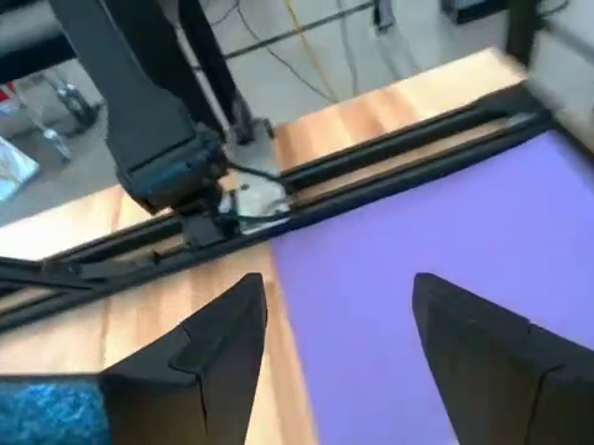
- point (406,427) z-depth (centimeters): 29.0
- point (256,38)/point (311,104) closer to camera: point (311,104)
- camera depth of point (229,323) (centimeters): 7.3
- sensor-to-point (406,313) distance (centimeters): 34.5
